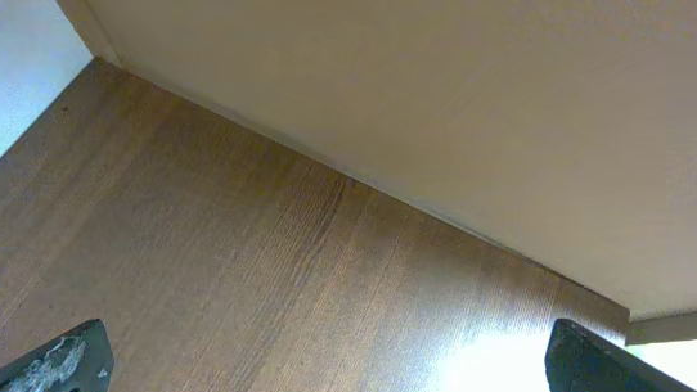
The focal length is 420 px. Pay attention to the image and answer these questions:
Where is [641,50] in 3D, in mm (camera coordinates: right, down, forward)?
(172, -86, 248)

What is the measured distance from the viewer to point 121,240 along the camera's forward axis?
1.613ft

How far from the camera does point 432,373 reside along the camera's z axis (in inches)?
18.87

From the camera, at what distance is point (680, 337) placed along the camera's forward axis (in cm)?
45.4

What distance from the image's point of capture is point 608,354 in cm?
7.5

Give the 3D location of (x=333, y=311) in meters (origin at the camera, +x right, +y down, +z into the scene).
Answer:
(-0.018, 0.135, 0.491)

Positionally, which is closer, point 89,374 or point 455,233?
point 89,374

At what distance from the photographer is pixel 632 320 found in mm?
530

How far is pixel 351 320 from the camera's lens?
0.489 meters

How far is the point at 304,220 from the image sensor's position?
52.7 centimetres

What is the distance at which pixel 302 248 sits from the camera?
51.4 cm

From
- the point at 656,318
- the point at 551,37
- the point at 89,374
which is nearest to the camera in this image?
the point at 89,374

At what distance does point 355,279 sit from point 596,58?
1.118 ft

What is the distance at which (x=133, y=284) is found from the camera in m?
0.475

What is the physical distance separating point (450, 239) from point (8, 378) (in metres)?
0.512

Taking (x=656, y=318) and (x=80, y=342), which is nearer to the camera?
(x=80, y=342)

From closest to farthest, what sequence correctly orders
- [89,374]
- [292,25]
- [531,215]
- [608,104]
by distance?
[89,374]
[608,104]
[292,25]
[531,215]

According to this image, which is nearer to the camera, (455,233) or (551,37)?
(551,37)

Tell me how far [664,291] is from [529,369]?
16.7 cm

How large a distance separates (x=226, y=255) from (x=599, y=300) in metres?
0.469

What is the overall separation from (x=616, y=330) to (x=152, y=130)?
0.649 m

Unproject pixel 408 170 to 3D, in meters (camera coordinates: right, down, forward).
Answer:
(0.068, -0.029, 0.480)

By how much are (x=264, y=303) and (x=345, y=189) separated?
176 mm
